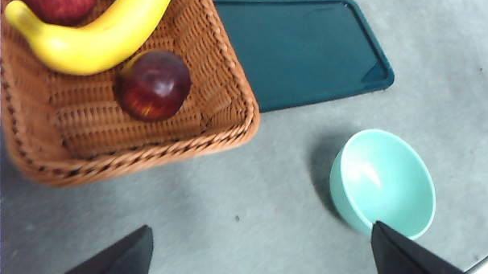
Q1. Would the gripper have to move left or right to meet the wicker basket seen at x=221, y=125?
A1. left

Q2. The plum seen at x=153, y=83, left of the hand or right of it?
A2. left

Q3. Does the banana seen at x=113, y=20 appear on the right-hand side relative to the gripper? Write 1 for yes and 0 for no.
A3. 0

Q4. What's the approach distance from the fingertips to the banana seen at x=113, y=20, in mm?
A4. 242 mm

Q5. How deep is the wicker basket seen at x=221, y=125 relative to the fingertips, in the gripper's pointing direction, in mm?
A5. 230 mm

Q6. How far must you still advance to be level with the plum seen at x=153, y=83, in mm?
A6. 196 mm

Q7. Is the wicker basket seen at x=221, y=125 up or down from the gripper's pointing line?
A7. down

